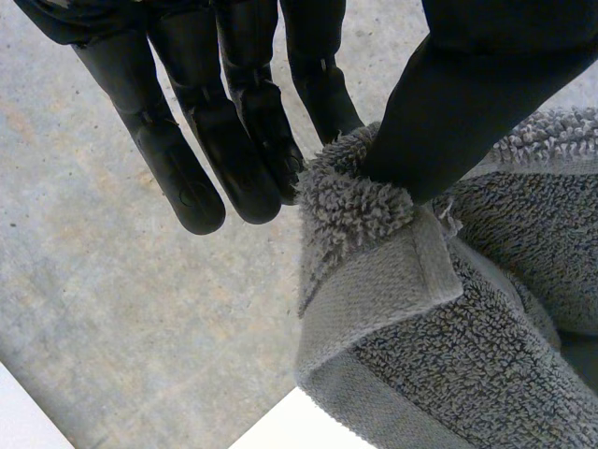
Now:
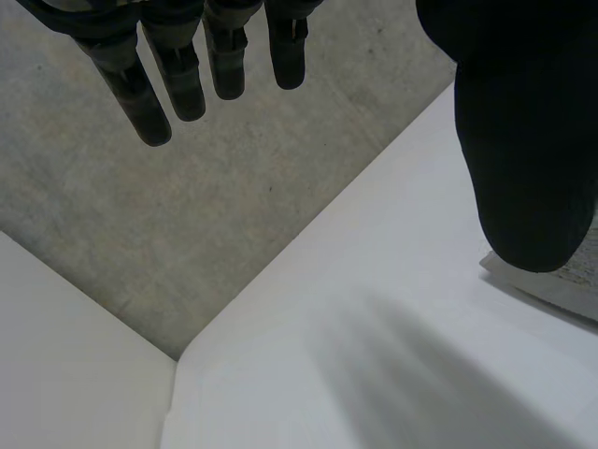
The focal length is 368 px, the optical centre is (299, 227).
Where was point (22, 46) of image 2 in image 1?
[60, 154]
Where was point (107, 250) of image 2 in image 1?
[94, 370]
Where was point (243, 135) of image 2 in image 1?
[263, 251]
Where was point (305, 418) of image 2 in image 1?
out of view
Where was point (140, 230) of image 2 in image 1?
[136, 349]
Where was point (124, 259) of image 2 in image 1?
[111, 383]
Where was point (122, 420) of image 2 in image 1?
out of view
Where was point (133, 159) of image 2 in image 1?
[143, 269]
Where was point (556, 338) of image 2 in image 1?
out of view
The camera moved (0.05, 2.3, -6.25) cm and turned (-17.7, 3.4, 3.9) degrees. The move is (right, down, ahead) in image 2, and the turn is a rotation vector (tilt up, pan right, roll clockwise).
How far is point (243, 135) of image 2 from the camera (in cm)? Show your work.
Same point in image 1: (263, 251)
Lens distortion: small
Corrected for the turn = (263, 251) rotated by (17.7, -3.4, -3.9) degrees = (237, 139)
Shift in x = 237 - 243 = -6 px, too small to triangulate
Depth by eye ≈ 64.7 cm
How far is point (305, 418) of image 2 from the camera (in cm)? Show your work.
Same point in image 1: out of view, so can't triangulate
Depth by eye ≈ 32.8 cm
